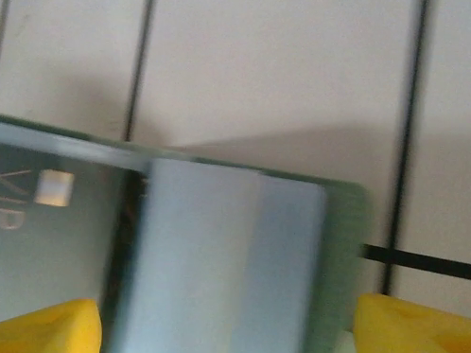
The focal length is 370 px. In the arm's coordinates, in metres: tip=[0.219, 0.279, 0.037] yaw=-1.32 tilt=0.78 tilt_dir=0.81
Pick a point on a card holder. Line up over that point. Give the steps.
Card holder: pixel (235, 262)
Spot straight below the gripper: (247, 309)
Offset right in the image ≈ -0.003 m
Offset up in the image ≈ 0.013 m
Image right, in the arm's axes = (cos(yaw), sin(yaw)) = (cos(-1.32), sin(-1.32)) = (0.248, -0.969)
Image up, in the arm's axes = (-sin(yaw), cos(yaw)) = (0.969, 0.248)
Move = offset right · image right + offset up · image up = -0.003 · (0.248, -0.969) + 0.013 · (0.969, 0.248) = (0.012, 0.006) m
New position = tip + move = (0.219, 0.279) + (0.012, 0.006) = (0.231, 0.285) m
Length of the move = √(0.012² + 0.006²) = 0.013 m
Lined up to begin with (within 0.02 m)? 0.013 < 0.02, so yes
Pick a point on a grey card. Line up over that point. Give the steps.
Grey card: pixel (9, 219)
Spot straight below the gripper: (247, 309)
Offset right in the image ≈ -0.066 m
Offset up in the image ≈ 0.027 m
Image right, in the arm's axes = (cos(yaw), sin(yaw)) = (cos(-1.32), sin(-1.32)) = (0.248, -0.969)
Image up, in the arm's axes = (-sin(yaw), cos(yaw)) = (0.969, 0.248)
Move = offset right · image right + offset up · image up = -0.066 · (0.248, -0.969) + 0.027 · (0.969, 0.248) = (0.010, 0.071) m
New position = tip + move = (0.219, 0.279) + (0.010, 0.071) = (0.229, 0.350) m
Length of the move = √(0.010² + 0.071²) = 0.072 m
Lined up to begin with (within 0.02 m)? 0.072 ≥ 0.02, so no
